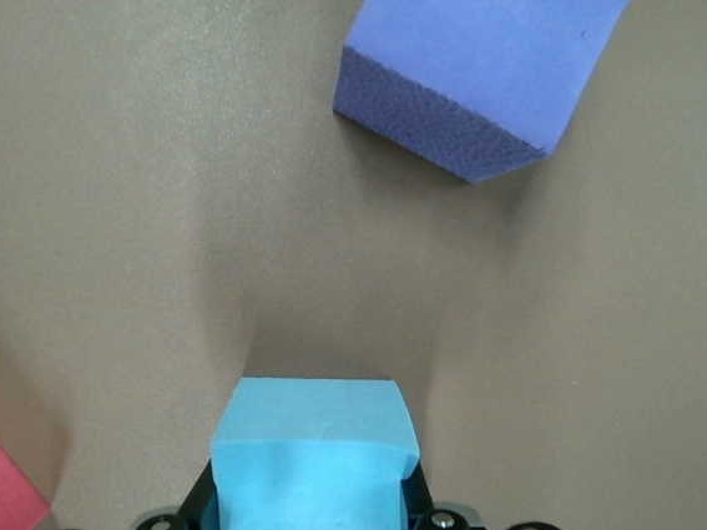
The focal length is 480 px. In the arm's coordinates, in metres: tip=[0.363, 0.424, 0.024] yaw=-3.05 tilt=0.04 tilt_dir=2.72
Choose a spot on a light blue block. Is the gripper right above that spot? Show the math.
Light blue block: pixel (314, 491)
Where the gripper would land: (314, 476)
Gap right in the picture ≈ 0.001 m
Gap up in the picture ≈ 0.013 m, after correcting for the viewing angle (in raw pixels, the point is below the landing spot)
Picture right, in the arm's axes = (cos(yaw), sin(yaw)) = (cos(-3.05), sin(-3.05)) = (-0.996, -0.091)
Picture up, in the arm's axes = (-sin(yaw), cos(yaw)) = (0.091, -0.996)
Move = gap right × picture right + gap up × picture up = 0.001 × (-0.996, -0.091) + 0.013 × (0.091, -0.996) = (0.000, -0.013) m
Goal = tip + move = (0.363, 0.424) + (0.000, -0.013) = (0.363, 0.411) m
Distance to move = √(0.000² + (-0.013)²) = 0.013 m
Lined up (within 0.02 m)? 0.013 < 0.02, so yes
